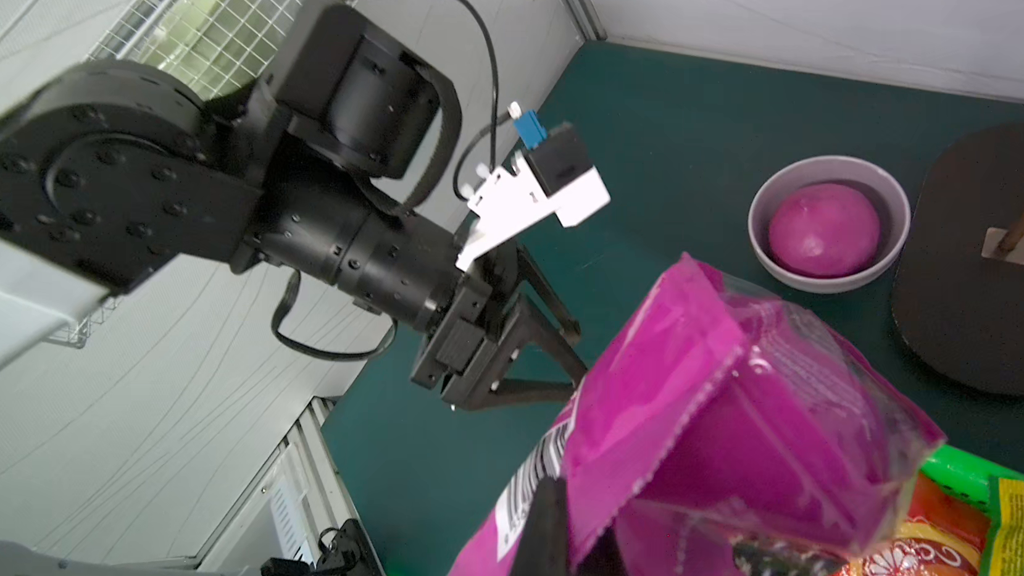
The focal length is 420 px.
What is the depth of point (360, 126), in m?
0.19
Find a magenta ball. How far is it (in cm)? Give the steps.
Position in the image: (823, 228)
Edge pixels: (824, 183), (824, 277)
Size in pixels = 277 - 183 = 94 px
Physical size ≈ 7.6 cm
Depth = focal length * physical size / size in pixels = 420 * 7.6 / 94 = 34.0 cm
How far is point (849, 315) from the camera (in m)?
0.37
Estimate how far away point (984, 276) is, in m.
0.32
